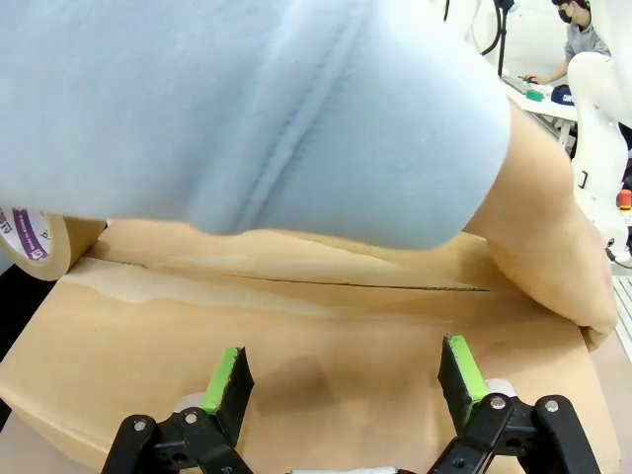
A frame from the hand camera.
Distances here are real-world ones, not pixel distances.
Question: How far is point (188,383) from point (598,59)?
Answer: Close to 76.1 cm.

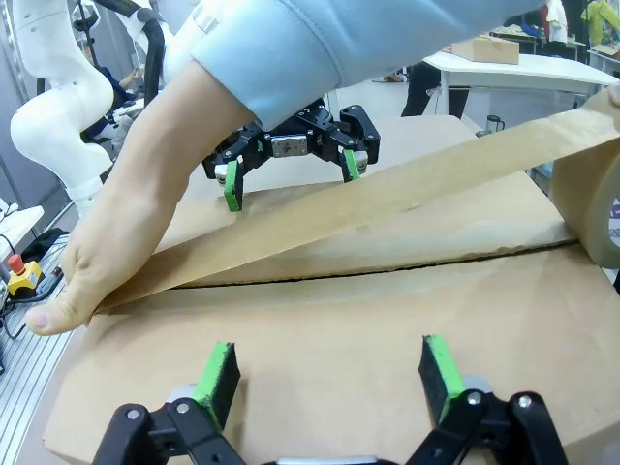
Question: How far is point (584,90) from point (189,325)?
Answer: Close to 128.7 cm.

